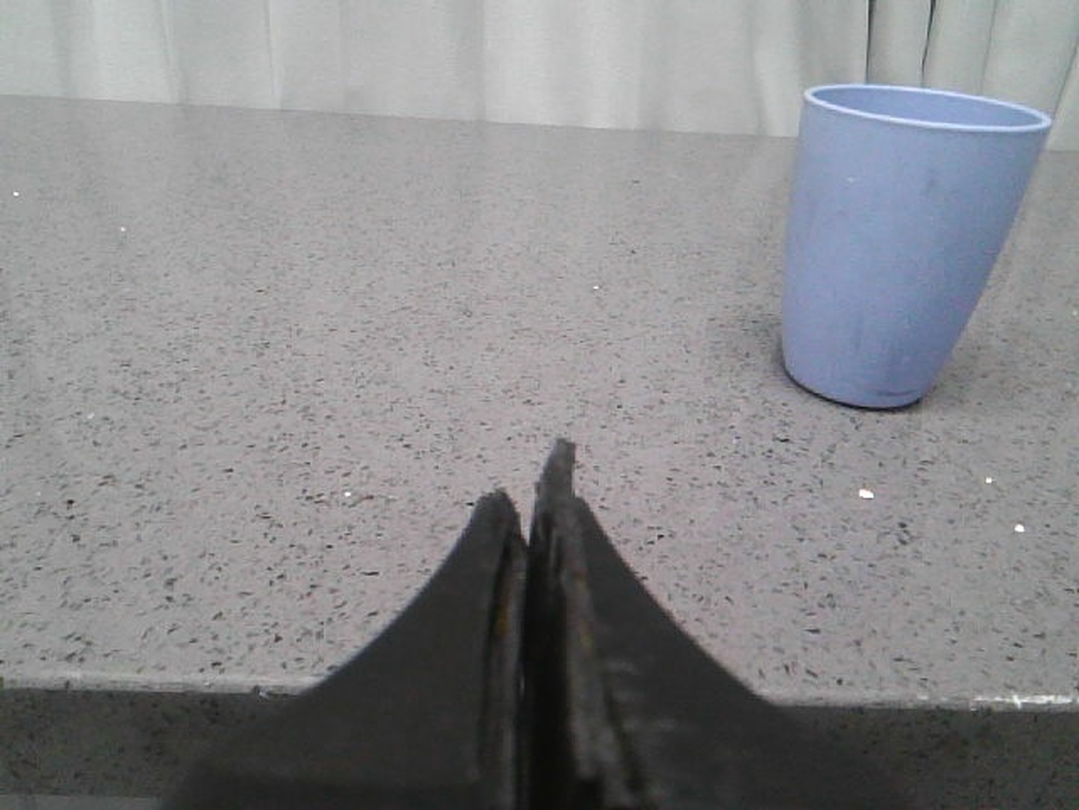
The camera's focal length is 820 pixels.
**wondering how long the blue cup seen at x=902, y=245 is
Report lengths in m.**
Roughly 0.121m.

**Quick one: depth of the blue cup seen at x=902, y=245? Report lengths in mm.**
Roughly 270mm.

